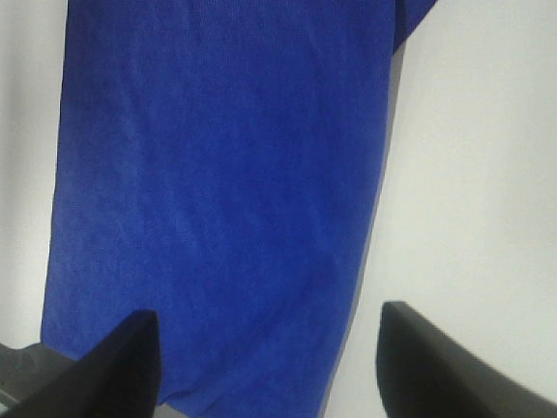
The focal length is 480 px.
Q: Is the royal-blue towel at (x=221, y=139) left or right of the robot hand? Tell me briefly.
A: To center on the royal-blue towel at (x=221, y=139), the arm must translate left.
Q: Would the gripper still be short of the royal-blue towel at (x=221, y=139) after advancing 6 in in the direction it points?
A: yes
